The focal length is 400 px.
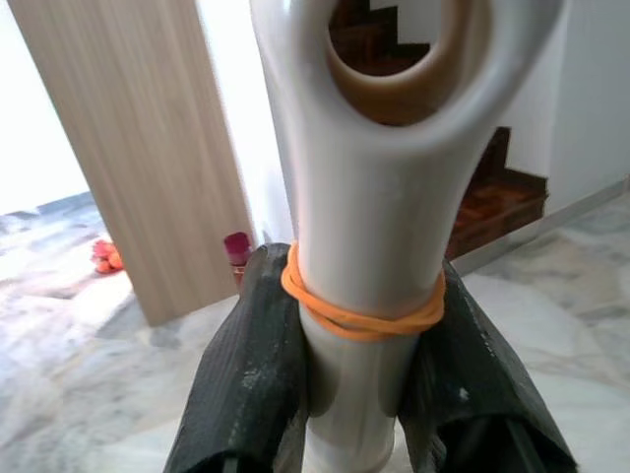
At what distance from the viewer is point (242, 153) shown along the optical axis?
1193 mm

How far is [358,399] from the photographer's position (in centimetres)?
6.9

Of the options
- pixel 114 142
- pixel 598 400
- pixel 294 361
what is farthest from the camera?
pixel 114 142

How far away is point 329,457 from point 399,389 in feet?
0.095

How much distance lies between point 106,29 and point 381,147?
4.063 ft

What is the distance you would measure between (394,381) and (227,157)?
1.287 m

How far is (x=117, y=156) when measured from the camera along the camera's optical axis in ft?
3.774

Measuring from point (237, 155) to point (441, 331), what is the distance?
124.2cm

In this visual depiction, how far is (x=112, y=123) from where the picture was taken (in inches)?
43.89

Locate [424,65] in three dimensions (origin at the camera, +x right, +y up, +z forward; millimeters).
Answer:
(17, 27, 64)

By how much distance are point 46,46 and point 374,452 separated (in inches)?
49.14

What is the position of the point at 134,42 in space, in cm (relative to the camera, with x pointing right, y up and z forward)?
(-48.7, 50.9, 107.0)

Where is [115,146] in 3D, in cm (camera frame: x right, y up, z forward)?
(-57.1, 24.8, 113.8)

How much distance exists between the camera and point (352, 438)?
7.8cm

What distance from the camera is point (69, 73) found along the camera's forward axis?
1.034m

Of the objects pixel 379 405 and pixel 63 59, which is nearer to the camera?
pixel 379 405

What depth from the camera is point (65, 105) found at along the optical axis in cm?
105.5

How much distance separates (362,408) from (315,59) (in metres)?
0.057

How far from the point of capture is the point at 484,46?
0.180ft

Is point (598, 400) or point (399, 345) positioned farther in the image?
point (598, 400)

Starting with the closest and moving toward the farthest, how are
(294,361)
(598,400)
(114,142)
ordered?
(294,361) < (598,400) < (114,142)

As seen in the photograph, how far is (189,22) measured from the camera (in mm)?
1108
